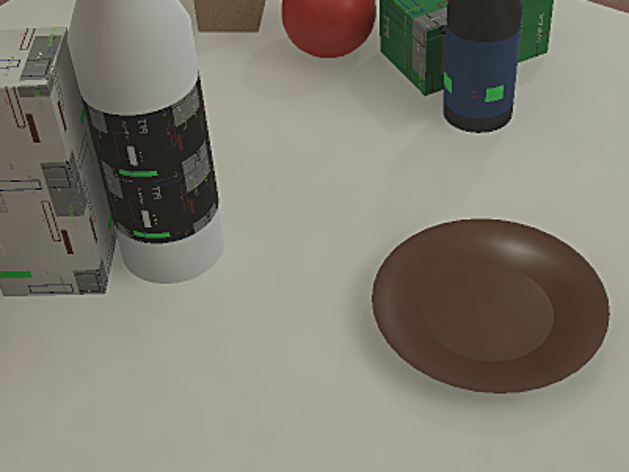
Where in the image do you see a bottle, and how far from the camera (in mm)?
(140, 83), 599 mm

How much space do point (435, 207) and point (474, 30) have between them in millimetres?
133

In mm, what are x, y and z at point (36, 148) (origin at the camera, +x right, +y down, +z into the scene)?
(-170, -54, 621)

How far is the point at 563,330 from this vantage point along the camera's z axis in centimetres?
66.3

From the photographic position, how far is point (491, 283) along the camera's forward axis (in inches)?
27.56

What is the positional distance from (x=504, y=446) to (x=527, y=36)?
15.35 inches

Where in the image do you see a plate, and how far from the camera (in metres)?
(490, 306), 0.685 metres

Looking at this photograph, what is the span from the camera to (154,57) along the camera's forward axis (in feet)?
1.941

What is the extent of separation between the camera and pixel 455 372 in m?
0.638

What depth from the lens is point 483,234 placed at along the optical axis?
721 millimetres

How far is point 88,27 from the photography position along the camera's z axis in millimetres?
586

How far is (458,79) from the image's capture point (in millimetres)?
791

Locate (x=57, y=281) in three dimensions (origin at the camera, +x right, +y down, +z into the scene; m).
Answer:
(-0.178, 0.032, 0.706)

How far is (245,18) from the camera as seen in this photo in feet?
3.049
